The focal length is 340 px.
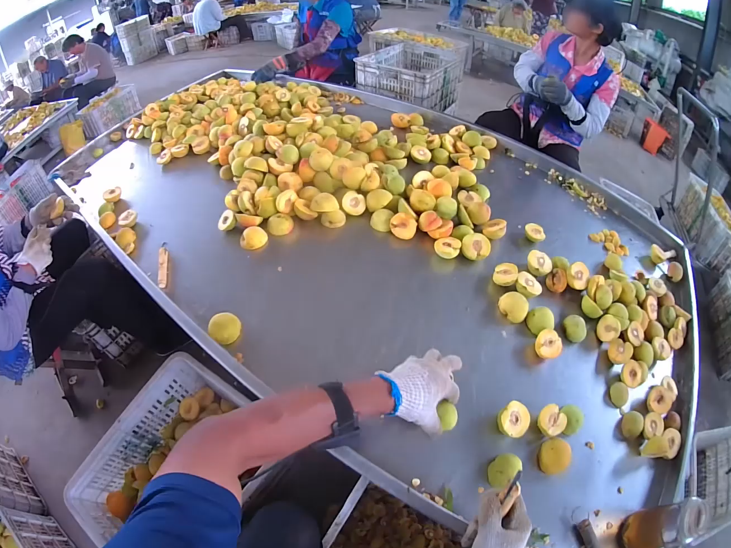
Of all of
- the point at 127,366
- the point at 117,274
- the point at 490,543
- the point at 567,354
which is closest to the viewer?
the point at 490,543

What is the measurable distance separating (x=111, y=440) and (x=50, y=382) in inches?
27.39

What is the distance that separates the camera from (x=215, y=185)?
0.935 m

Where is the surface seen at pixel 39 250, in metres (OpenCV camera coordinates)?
(-0.852, -0.080, 0.599)

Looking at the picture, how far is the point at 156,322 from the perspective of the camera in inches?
38.28

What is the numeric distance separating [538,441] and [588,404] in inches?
6.09

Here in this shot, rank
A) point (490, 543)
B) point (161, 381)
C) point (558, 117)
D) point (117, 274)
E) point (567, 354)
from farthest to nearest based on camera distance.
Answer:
point (558, 117), point (117, 274), point (161, 381), point (567, 354), point (490, 543)

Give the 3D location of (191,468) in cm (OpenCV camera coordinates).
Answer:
(-15.2, 17.5, 24.2)

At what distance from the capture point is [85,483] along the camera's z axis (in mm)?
499

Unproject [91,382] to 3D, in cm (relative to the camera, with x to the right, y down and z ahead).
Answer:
(-98.9, 39.0, 91.1)

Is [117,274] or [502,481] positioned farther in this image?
[117,274]

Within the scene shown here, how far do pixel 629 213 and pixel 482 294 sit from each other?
31.96 inches

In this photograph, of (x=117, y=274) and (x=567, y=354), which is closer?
(x=567, y=354)

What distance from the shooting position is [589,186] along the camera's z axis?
3.364 feet

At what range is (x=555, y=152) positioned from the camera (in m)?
1.290

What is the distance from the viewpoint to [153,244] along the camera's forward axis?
0.782m

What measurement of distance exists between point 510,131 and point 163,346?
5.494 ft

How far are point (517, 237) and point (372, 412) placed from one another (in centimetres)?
64.7

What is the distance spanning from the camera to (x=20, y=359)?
55.6 centimetres

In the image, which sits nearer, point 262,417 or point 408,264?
point 262,417

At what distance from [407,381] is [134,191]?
1073 mm

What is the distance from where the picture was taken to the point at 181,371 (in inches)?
29.58

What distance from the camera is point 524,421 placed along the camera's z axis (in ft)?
1.655
